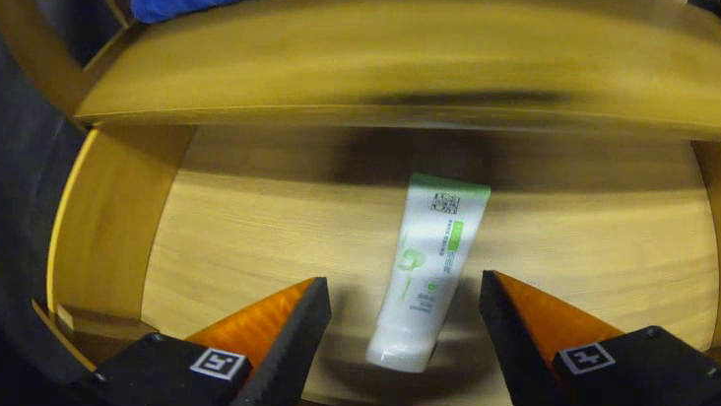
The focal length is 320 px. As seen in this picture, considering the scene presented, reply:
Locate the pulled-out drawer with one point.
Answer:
(239, 233)

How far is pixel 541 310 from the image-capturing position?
9.2cm

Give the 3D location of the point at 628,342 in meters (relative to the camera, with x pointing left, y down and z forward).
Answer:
(-0.067, 0.047, 0.055)

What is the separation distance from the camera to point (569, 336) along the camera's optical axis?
74 millimetres

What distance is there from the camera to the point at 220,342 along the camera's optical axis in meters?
0.086

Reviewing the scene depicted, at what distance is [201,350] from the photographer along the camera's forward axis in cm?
7.2

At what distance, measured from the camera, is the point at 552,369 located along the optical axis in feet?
0.204

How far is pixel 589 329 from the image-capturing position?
74mm

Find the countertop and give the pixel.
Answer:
[436, 55]

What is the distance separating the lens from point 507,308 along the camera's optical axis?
101 mm

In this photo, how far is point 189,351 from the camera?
2.77 inches

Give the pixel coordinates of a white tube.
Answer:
(425, 272)
